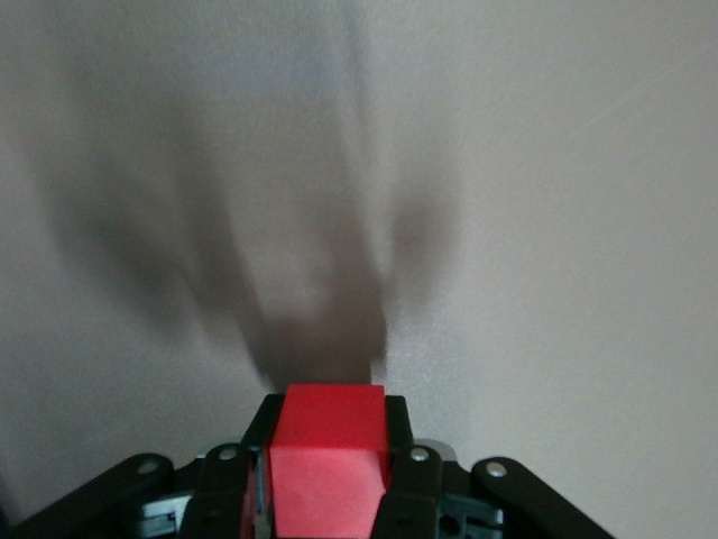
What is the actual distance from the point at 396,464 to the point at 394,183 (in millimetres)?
95

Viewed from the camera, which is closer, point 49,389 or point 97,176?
point 97,176

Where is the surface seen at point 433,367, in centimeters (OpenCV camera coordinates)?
(3.1, 4.0, 18.8)

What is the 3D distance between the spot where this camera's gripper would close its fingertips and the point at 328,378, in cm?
2.9

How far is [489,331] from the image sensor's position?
184 millimetres

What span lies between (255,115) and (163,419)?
13.1 cm

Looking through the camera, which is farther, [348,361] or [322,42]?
[348,361]

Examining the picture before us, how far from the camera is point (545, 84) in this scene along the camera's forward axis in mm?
150

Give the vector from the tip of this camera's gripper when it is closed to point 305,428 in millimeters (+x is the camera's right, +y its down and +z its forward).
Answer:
(-7, -15, -32)

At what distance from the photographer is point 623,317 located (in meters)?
0.18

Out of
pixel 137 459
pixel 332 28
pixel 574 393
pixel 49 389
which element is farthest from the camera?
pixel 574 393

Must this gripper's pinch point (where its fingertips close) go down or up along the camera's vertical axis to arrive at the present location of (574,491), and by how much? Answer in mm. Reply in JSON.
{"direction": "down", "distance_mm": 46}

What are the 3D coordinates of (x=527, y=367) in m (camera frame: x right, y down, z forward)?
(0.073, 0.041, 0.191)

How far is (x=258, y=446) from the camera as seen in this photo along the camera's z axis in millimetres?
123

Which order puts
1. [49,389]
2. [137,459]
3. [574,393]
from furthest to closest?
[574,393], [49,389], [137,459]

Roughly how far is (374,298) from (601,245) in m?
0.09

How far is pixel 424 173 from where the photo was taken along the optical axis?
16.0 cm

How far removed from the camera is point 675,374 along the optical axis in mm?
197

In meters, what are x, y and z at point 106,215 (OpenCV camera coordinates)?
(-0.094, -0.022, 0.158)

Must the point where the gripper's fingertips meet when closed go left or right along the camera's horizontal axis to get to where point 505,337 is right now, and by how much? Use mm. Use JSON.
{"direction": "right", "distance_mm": 71}

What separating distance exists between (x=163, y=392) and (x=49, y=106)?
0.374 ft

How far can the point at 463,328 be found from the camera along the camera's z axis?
7.19 inches

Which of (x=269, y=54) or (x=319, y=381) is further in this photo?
(x=319, y=381)

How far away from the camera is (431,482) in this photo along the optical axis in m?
0.10

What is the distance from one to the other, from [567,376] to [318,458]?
0.12 m

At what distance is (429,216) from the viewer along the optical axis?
16.5cm
